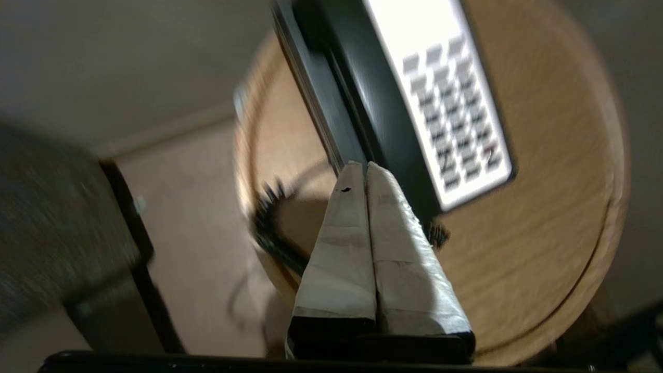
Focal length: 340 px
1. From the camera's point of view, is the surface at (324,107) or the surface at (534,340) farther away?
surface at (534,340)
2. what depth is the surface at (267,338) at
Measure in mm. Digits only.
864
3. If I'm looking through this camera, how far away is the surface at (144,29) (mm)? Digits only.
421
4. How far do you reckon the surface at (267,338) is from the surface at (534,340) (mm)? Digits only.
697
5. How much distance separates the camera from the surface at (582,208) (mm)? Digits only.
347
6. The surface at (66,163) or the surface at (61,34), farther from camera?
surface at (66,163)
